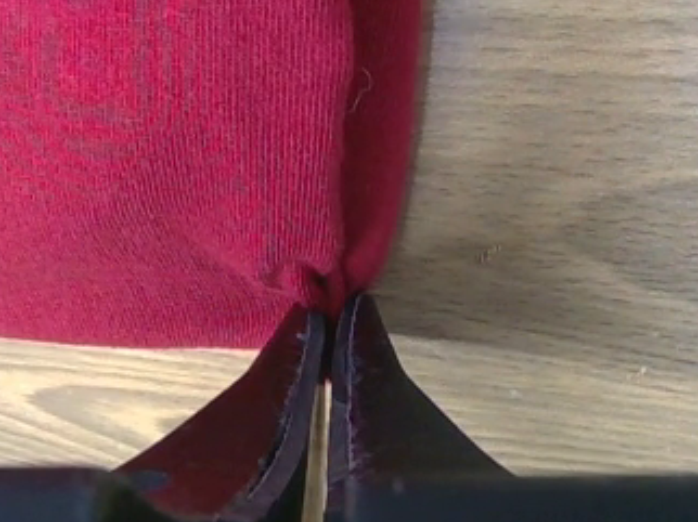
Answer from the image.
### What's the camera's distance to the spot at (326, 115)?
4.7 inches.

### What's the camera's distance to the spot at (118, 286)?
6.2 inches.

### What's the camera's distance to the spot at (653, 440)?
5.9 inches.

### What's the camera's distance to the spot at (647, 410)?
5.8 inches.

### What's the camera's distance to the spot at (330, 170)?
4.9 inches.

